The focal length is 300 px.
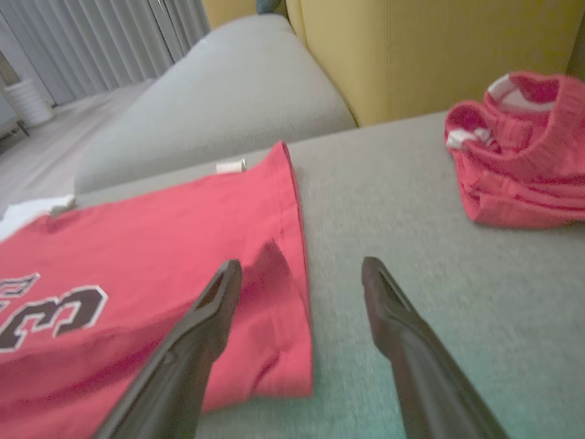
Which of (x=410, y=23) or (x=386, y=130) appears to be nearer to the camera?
(x=386, y=130)

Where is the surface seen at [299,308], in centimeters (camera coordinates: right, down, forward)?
(0.4, 4.6, 15.2)

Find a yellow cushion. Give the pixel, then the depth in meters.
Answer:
(431,49), 0.424 meters

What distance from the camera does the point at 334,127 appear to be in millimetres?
549

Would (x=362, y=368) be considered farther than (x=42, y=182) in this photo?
No

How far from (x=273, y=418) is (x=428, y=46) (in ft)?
1.58

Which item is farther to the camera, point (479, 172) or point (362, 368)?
point (479, 172)

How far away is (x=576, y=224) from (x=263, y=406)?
0.21m

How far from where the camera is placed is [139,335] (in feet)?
0.47

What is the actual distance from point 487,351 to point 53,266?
1.038ft

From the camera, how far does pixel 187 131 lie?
56.4 centimetres

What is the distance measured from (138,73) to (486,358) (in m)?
4.10

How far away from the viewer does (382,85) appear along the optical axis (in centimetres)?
47.6

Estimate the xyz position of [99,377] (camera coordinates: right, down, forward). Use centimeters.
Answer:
(-9.7, 7.9, 14.4)

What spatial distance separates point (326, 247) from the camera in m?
0.20

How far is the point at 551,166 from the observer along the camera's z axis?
0.17 meters

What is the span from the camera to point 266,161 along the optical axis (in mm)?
292

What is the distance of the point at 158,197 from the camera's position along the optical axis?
0.30m
